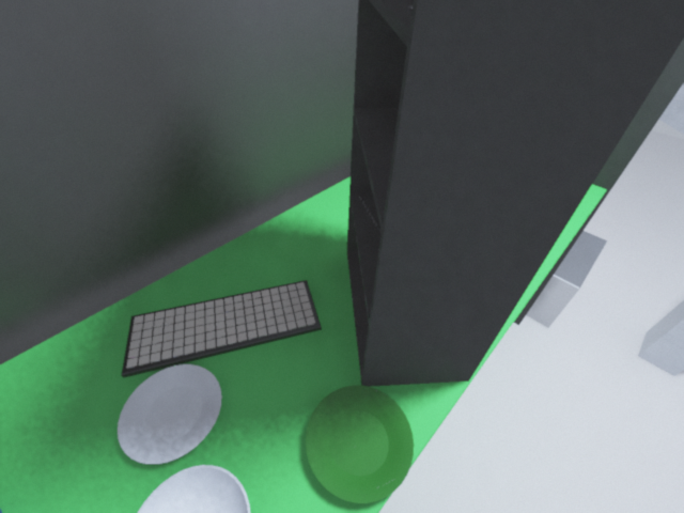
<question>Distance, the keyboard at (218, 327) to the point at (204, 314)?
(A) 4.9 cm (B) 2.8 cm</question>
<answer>(A)</answer>
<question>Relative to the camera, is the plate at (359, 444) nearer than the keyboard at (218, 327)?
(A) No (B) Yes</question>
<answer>(B)</answer>
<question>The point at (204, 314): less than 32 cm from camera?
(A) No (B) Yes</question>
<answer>(A)</answer>
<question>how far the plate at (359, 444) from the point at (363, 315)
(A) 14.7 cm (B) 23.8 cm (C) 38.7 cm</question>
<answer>(B)</answer>
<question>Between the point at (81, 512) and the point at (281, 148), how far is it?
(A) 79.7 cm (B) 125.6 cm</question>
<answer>(A)</answer>
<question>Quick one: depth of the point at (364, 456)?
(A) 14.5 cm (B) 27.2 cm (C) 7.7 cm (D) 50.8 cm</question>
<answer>(D)</answer>
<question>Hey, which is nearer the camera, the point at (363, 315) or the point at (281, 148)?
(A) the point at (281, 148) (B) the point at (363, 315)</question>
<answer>(B)</answer>
